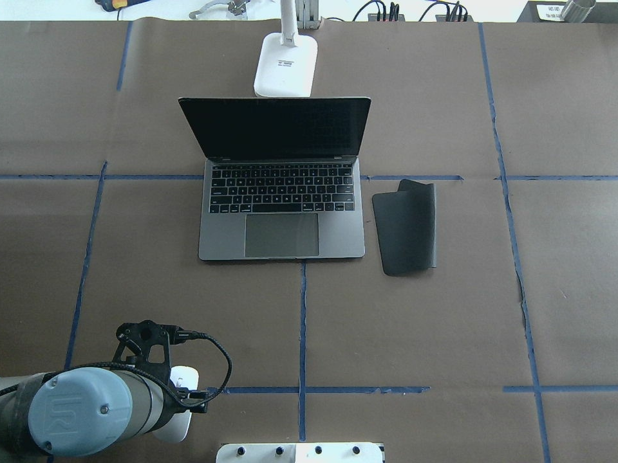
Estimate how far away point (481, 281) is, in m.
0.83
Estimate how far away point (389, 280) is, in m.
0.82
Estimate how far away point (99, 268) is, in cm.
82.5
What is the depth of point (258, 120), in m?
0.93
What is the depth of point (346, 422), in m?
0.74
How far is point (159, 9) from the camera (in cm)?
119.1
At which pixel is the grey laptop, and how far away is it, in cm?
(281, 180), 89.0 cm
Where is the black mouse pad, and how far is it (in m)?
(406, 216), 0.862 m
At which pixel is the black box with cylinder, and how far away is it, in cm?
(571, 10), 107.5 cm
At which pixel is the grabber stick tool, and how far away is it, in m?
(237, 7), 1.168 m
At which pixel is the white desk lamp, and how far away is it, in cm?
(285, 67), 96.9 cm
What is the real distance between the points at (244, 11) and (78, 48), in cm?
41.2
